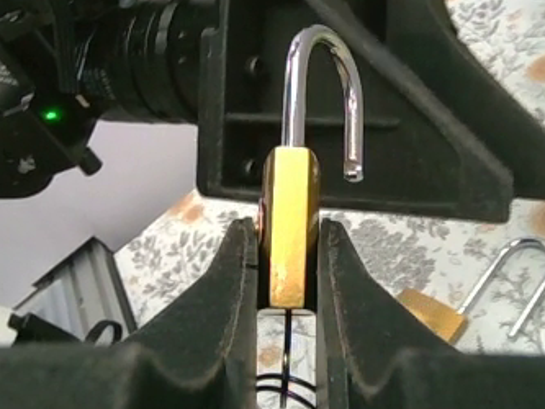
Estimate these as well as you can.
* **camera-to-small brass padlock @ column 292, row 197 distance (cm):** 12.0
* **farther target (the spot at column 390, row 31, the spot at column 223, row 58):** spot at column 390, row 31
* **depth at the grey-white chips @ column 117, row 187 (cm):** Not visible
